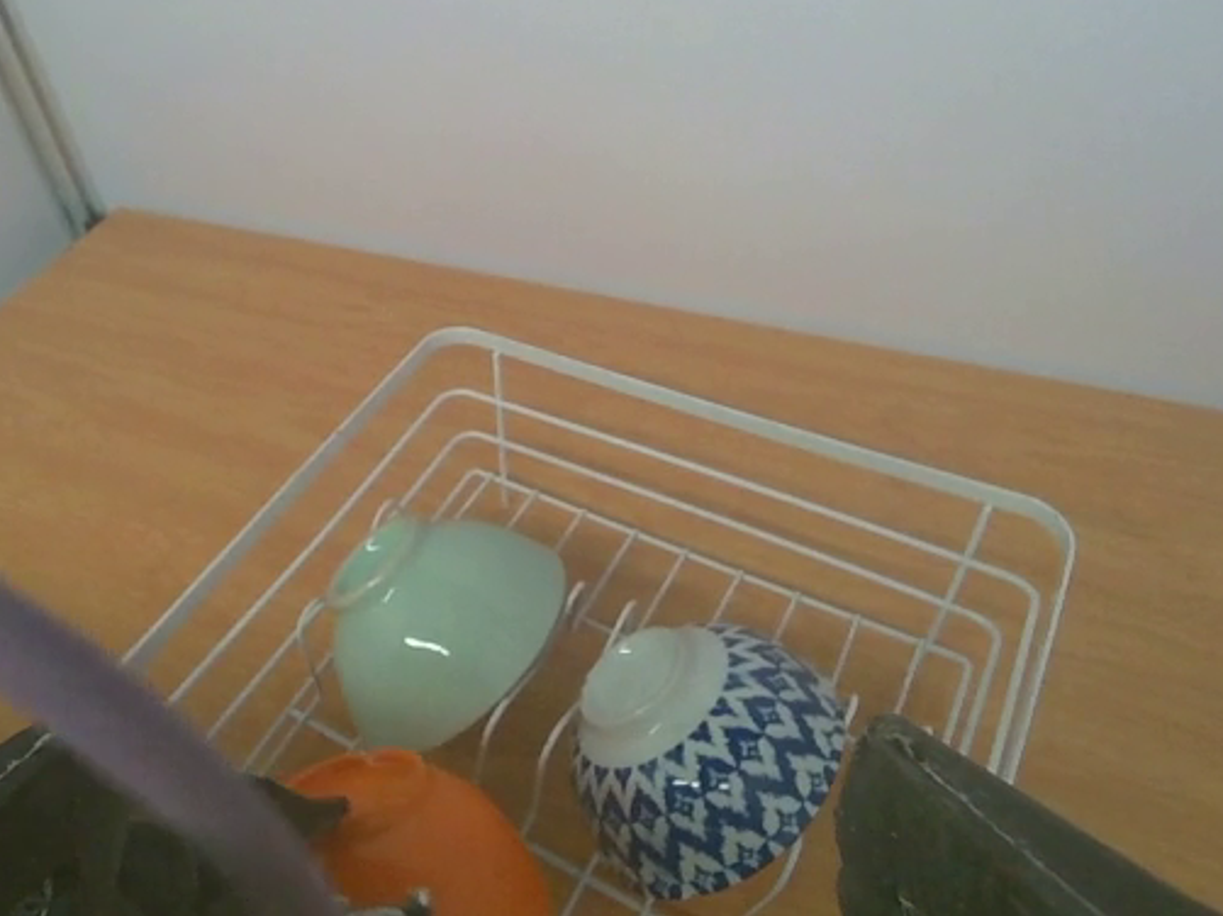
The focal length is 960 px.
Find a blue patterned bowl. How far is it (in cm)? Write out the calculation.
Pixel: (710, 744)
Edges: (612, 860), (778, 647)
Span in the image = sqrt((778 - 612)^2 + (860 - 647)^2) = 270 px
Physical span ≈ 10.1 cm
Distance = focal length * physical span / span in the image = 960 * 10.1 / 270 = 35.9 cm
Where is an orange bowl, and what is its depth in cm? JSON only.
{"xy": [422, 829], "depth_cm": 31.0}
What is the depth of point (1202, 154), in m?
0.471
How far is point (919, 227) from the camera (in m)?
0.562
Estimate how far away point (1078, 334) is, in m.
0.564
